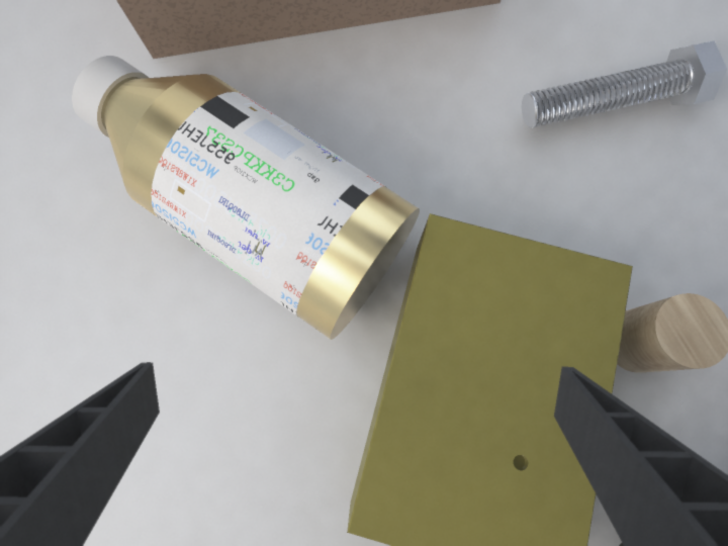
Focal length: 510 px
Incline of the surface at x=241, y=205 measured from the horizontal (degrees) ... 22 deg
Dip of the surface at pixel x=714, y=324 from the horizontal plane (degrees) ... 0 deg
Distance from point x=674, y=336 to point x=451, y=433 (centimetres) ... 9 cm
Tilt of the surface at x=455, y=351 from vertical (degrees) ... 90 deg
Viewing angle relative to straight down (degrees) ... 13 deg
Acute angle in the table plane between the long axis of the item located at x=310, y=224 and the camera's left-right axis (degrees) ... 35 deg
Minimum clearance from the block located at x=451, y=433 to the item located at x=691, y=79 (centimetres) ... 6 cm
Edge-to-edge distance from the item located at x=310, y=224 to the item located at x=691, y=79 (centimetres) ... 7 cm
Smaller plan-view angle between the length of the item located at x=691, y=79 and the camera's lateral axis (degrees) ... 14 deg
